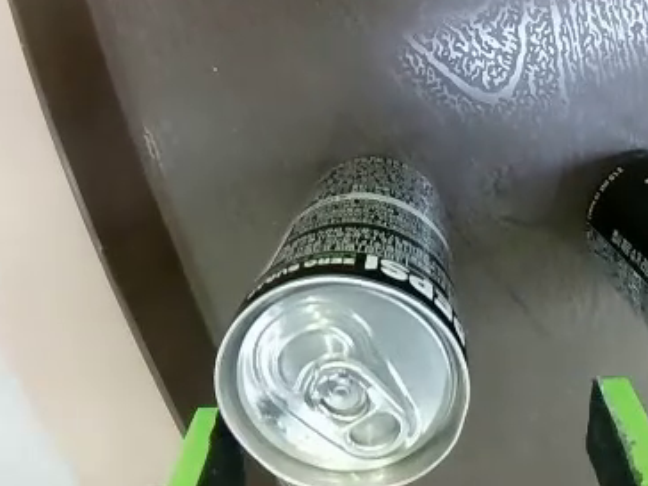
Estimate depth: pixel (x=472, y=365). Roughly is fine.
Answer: It's about 0.26 metres away.
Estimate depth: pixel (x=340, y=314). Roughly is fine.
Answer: It's about 0.12 metres away.
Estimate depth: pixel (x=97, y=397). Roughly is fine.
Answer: It's about 0.29 metres away.
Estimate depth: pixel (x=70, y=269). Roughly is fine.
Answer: It's about 0.26 metres away.
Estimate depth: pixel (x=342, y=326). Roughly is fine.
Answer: It's about 0.12 metres away.
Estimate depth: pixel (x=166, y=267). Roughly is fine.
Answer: It's about 0.25 metres away.
